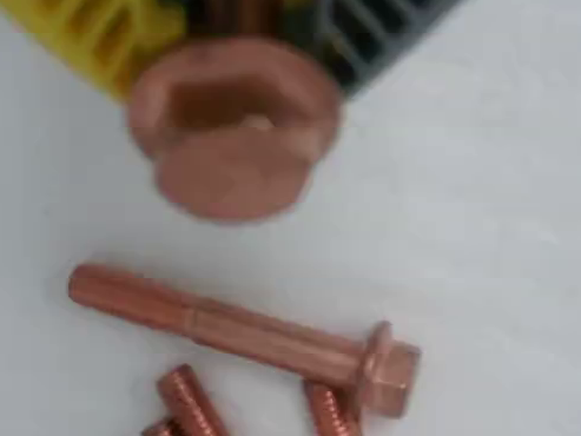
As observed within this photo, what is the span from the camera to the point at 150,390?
18.3 centimetres

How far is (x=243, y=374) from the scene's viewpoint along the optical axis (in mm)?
187

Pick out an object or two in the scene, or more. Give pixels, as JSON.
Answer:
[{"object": "copper bolt", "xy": [233, 134]}, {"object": "loose bolts", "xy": [245, 334]}]

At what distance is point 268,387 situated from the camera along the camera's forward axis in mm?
187

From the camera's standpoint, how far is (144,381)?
18.3cm
